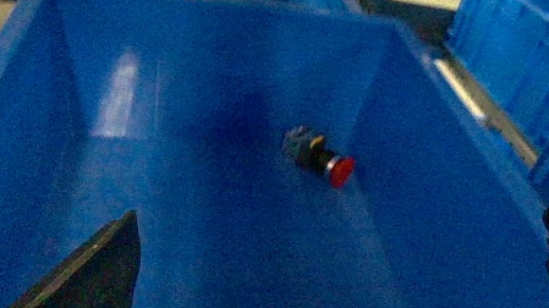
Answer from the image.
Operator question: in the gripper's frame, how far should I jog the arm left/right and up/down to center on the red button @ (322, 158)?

2.3 cm to the right, 23.5 cm down.

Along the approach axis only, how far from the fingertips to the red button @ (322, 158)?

37.4 cm.

